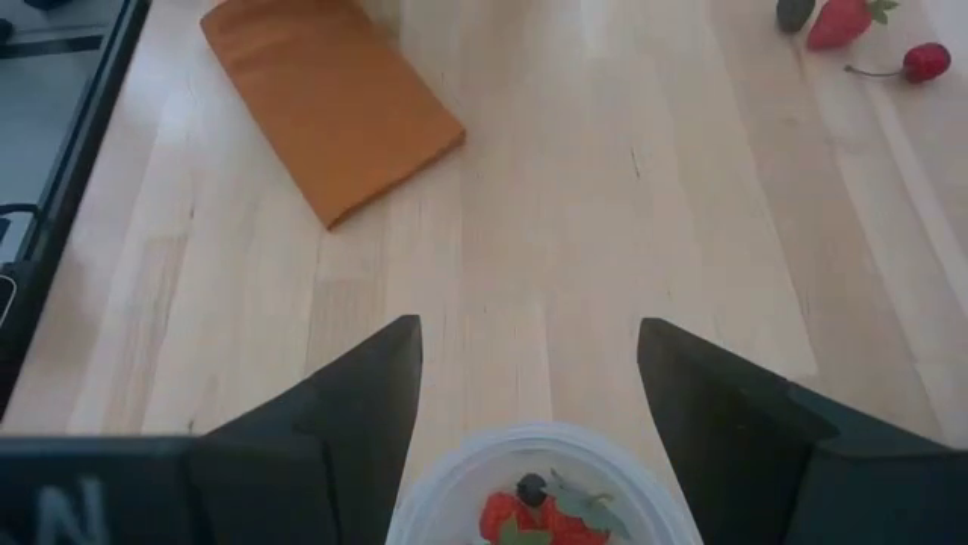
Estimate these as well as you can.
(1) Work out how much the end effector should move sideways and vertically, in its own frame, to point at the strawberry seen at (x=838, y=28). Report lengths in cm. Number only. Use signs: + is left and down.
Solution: -23, -9
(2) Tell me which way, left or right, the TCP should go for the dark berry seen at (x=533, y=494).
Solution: right
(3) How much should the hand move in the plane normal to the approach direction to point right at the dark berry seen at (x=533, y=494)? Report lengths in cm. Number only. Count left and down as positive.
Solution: -1, 12
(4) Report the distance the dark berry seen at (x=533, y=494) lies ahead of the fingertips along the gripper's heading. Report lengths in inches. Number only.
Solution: 3
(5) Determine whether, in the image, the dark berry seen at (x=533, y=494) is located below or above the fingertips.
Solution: below
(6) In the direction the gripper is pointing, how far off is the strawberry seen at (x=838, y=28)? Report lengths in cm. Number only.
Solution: 27
